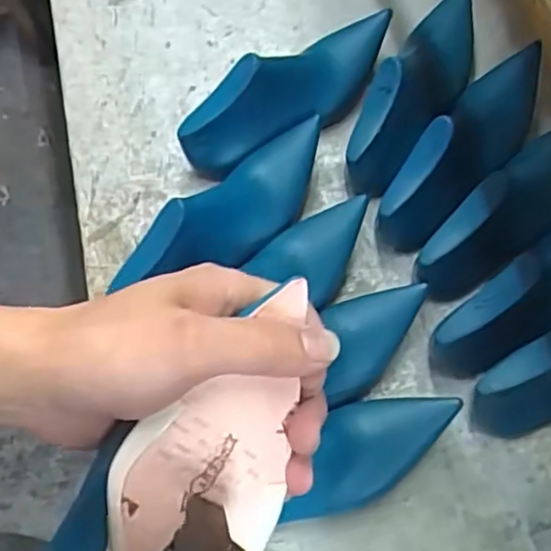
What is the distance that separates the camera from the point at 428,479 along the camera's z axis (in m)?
0.564

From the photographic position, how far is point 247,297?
0.977 feet

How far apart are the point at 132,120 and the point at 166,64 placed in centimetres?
8.1

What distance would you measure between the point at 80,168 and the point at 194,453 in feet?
1.584

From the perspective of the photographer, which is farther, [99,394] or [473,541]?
[473,541]

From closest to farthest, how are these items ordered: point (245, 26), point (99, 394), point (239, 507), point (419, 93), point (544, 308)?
point (99, 394), point (239, 507), point (544, 308), point (419, 93), point (245, 26)

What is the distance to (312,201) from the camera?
676mm

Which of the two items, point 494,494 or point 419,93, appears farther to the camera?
point 419,93

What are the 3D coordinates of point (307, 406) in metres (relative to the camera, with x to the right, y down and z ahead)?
(0.014, 0.058, 0.294)

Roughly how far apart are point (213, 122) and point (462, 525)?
0.418 meters

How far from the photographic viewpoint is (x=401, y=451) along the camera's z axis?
1.747 feet

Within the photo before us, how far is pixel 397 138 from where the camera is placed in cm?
61.6

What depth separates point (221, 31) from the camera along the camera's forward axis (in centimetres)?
74.3

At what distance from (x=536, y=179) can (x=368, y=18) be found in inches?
9.73

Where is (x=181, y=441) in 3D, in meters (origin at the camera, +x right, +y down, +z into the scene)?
(-0.039, 0.068, 0.275)

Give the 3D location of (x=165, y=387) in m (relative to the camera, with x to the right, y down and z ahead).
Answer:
(-0.042, 0.043, 0.257)

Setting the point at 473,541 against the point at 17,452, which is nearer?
the point at 473,541

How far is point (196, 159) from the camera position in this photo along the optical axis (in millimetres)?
635

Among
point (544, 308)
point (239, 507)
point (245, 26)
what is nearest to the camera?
point (239, 507)

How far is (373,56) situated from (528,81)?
0.530 feet

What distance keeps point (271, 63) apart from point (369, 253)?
0.208 m

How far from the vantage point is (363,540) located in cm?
54.9

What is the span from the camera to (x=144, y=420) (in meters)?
0.270
